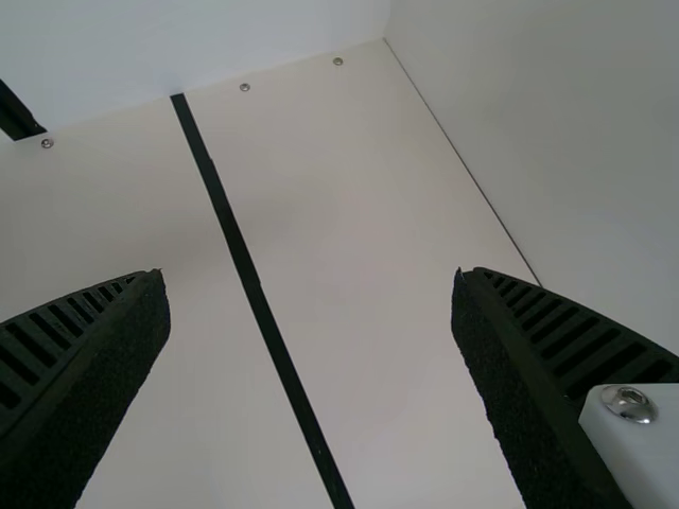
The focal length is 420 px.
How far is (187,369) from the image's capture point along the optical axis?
427mm

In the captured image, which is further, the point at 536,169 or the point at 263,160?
the point at 263,160

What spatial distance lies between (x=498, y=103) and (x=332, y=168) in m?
0.21

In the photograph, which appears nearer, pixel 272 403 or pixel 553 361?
pixel 553 361

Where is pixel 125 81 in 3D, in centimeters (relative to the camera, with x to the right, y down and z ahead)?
(-26.3, -21.2, 50.6)

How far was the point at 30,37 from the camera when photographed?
42.0cm

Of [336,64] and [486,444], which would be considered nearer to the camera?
[486,444]

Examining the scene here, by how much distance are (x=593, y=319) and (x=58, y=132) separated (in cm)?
62.0

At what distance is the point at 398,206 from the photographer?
52.1 cm

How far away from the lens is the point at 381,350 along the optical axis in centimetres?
45.2

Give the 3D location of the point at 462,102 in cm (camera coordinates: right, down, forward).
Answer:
(15.1, -18.7, 51.2)

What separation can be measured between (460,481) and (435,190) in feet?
1.09

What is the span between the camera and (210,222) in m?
0.49

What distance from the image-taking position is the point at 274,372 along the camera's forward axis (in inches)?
17.07

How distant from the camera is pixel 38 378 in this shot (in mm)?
72

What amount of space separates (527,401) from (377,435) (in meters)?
0.38

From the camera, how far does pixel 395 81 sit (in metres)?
0.60

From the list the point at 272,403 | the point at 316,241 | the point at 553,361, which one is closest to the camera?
the point at 553,361

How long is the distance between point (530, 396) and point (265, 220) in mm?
450

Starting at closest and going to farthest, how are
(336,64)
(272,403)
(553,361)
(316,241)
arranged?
(553,361), (272,403), (316,241), (336,64)

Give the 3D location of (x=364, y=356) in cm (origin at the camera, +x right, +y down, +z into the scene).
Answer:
(2.6, 11.1, 44.8)

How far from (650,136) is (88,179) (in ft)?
1.88

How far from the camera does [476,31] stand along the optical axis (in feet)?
1.46
